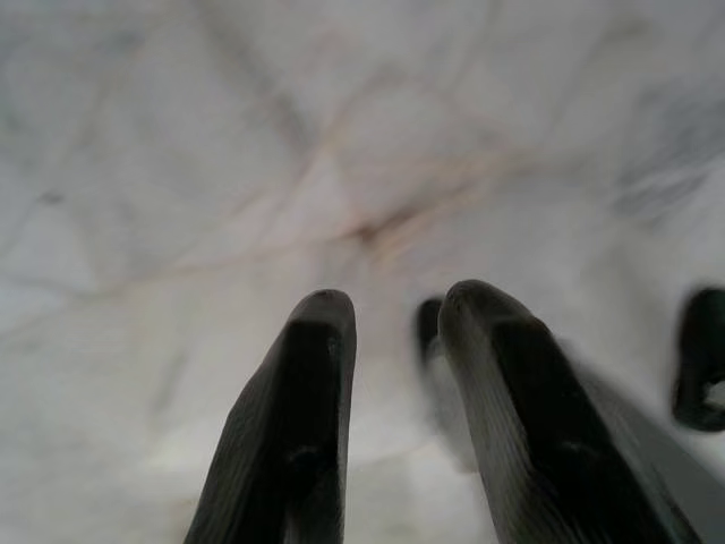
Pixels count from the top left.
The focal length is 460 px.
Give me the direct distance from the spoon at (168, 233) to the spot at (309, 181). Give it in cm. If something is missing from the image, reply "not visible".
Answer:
not visible
